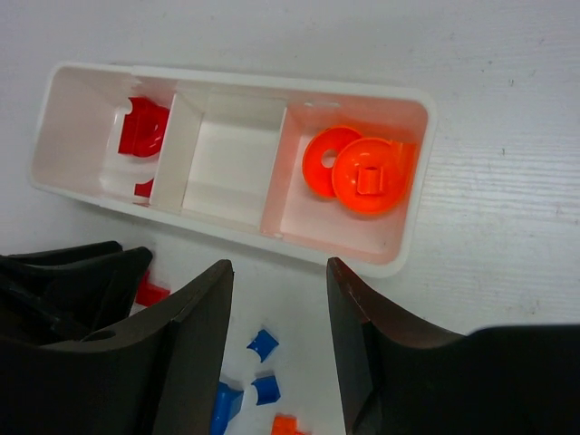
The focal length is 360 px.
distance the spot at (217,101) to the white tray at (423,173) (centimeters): 15.2
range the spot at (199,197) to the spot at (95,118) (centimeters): 12.1
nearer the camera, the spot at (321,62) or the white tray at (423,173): white tray at (423,173)
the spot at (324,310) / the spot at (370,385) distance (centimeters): 18.1
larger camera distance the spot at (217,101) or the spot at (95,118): spot at (95,118)
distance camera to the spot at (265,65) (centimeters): 28.0
